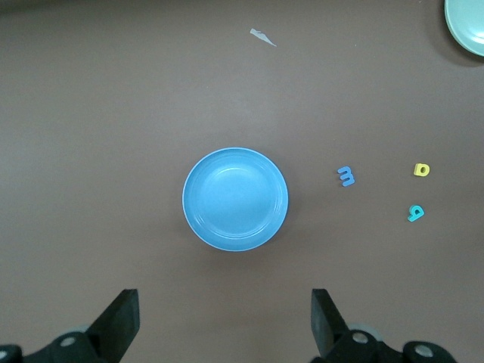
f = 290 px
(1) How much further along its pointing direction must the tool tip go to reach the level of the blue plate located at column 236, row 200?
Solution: 40.4 cm more.
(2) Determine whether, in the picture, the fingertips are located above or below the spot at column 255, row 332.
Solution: The fingertips appear above the spot at column 255, row 332 in the picture.
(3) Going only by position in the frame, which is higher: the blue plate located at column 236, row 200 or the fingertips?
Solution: In the frame, the blue plate located at column 236, row 200 appears higher than the fingertips.
